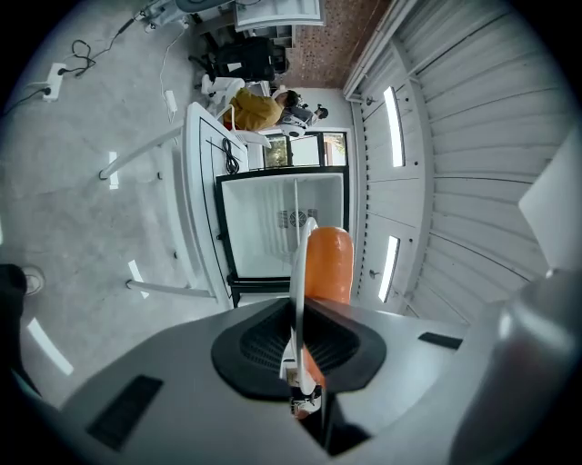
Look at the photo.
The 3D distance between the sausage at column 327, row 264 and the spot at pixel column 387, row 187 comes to 294 centimetres.
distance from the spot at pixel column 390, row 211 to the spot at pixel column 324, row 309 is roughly 290 centimetres
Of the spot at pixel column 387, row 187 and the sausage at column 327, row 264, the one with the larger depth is the spot at pixel column 387, row 187.
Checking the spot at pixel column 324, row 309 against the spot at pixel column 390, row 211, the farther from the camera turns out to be the spot at pixel column 390, row 211.
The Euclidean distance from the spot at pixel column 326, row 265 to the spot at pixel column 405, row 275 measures 267 centimetres.
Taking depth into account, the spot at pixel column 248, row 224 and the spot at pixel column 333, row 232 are 60 centimetres apart.
